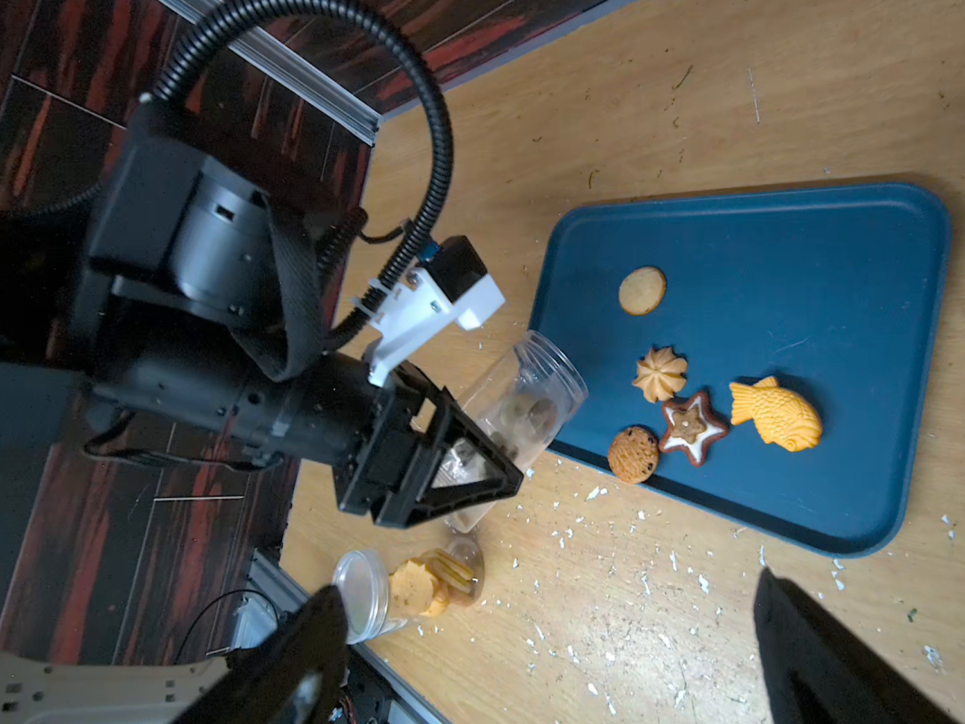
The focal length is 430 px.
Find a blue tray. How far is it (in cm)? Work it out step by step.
Location: (790, 279)
Edges: (532, 312), (927, 380)
Size in pixels = sqrt((927 - 532)^2 + (380 - 312)^2) = 401 px
True size: about 30.6 cm
Distance from the camera = focal length * true size / size in pixels = 430 * 30.6 / 401 = 32.8 cm
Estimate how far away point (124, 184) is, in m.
0.16
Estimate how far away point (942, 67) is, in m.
0.28
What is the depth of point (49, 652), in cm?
54.3
